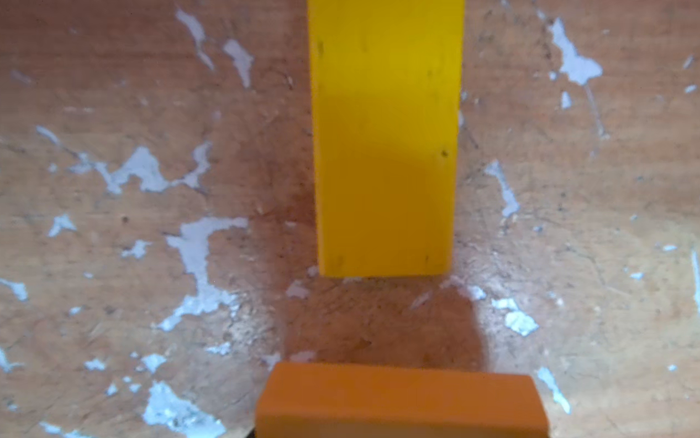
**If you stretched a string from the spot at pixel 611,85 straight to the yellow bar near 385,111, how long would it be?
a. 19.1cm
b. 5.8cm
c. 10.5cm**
b

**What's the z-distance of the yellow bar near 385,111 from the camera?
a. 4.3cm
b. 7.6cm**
b

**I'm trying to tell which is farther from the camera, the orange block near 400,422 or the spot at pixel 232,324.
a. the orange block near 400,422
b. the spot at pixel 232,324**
b

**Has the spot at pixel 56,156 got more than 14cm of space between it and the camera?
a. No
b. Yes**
a

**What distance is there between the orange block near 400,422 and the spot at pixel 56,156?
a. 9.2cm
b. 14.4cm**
a

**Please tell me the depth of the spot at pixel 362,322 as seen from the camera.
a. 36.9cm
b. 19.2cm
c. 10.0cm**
c

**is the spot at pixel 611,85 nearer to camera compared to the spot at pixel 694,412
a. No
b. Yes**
b

